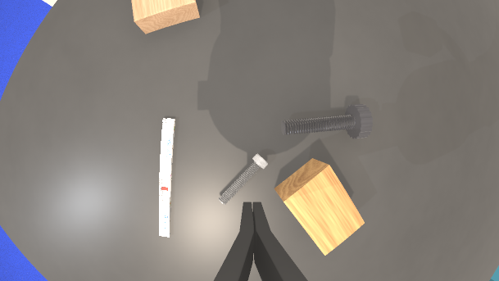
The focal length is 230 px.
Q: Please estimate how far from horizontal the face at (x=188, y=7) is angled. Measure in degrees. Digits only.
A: 89
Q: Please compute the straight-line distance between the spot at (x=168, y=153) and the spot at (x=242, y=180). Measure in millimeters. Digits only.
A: 64
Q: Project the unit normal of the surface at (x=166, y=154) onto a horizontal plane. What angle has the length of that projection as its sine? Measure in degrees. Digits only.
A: 1
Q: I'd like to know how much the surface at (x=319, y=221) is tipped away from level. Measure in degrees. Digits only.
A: 0
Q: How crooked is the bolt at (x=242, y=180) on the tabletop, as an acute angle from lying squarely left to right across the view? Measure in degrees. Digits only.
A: 47
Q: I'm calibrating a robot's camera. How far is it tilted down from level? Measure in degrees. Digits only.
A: 84
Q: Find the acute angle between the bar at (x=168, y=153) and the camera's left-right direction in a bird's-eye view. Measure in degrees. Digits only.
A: 84
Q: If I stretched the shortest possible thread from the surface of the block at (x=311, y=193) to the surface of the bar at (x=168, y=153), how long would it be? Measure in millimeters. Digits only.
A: 87
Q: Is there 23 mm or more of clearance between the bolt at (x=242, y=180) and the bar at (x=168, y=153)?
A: yes
